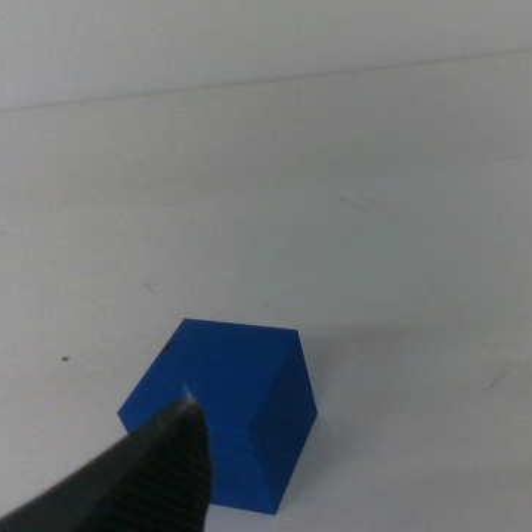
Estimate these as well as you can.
the blue cube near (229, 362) depth along approach from the fingertips: 11.6 cm
the blue cube lateral offset from the jaws: left 5.9 cm
